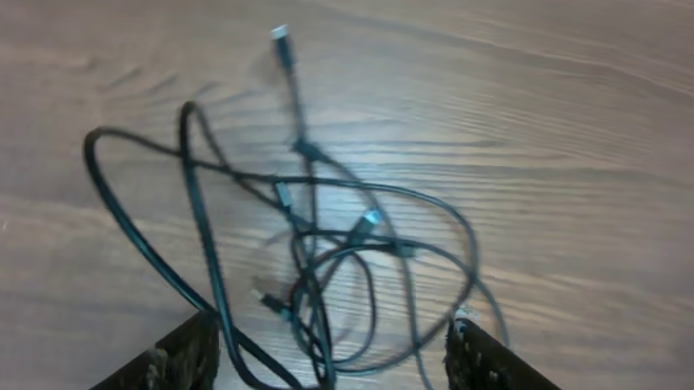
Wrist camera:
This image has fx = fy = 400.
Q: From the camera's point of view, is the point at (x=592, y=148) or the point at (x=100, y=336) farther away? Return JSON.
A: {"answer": "point at (x=592, y=148)"}
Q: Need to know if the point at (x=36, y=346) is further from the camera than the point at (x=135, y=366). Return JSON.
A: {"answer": true}
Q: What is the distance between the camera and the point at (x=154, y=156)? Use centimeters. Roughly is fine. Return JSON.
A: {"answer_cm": 33}
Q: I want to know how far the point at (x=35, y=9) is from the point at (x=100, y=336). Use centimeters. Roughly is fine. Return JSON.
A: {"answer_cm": 27}
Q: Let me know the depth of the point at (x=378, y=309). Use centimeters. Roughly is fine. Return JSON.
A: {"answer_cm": 36}
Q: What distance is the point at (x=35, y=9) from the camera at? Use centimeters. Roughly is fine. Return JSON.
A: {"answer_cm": 31}
